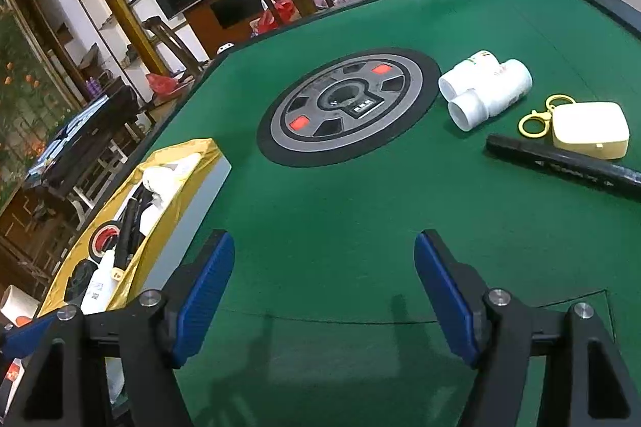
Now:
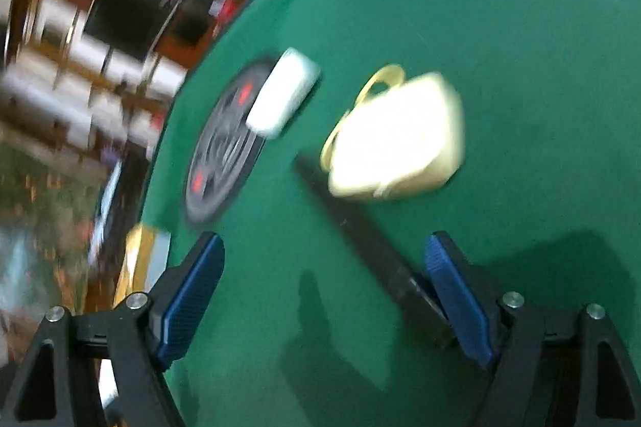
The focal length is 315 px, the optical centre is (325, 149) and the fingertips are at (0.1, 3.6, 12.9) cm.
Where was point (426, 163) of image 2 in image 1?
[621, 140]
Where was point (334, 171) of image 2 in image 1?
[555, 132]
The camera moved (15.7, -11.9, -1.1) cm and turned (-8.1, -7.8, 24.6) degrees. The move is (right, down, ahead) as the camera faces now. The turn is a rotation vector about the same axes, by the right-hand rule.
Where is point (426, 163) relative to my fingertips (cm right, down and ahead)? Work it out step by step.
Same point in image 1: (621, 140)
Lens distortion: too large to triangulate
Estimated depth ≈ 11.7 cm
Right of the camera = (x - centre x) × depth / focal length = (426 - 325) × 11.7 / 315 = 3.8 cm
Down from the camera = (y - centre y) × depth / focal length = (163 - 149) × 11.7 / 315 = 0.5 cm
From the fingertips = (right, down, depth) - fingertips = (3.8, 0.5, 11.7) - (0.1, 3.6, 12.9) = (3.7, -3.1, -1.2) cm
Is that point where the fingertips would close? no
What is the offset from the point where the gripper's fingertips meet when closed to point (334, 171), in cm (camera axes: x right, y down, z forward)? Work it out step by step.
Same point in image 1: (555, 132)
Lens distortion: too large to triangulate
Estimated depth ≈ 15.8 cm
Right of the camera = (x - centre x) × depth / focal length = (334 - 325) × 15.8 / 315 = 0.5 cm
Down from the camera = (y - centre y) × depth / focal length = (171 - 149) × 15.8 / 315 = 1.1 cm
From the fingertips = (right, down, depth) - fingertips = (0.5, 1.1, 15.8) - (0.1, 3.6, 12.9) = (0.4, -2.5, 2.9) cm
Is that point where the fingertips would close? no
